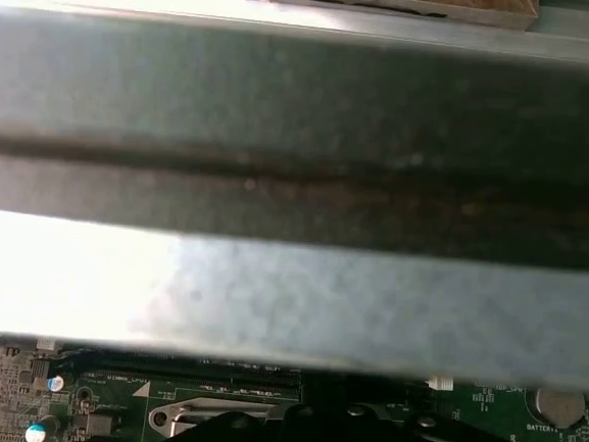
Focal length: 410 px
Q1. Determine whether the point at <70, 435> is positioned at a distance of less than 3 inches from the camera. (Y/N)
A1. N

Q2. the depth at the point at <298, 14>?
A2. 21.6 centimeters or so.

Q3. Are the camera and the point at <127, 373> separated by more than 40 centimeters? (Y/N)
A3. N

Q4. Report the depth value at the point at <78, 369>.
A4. It's 16.1 centimeters away.

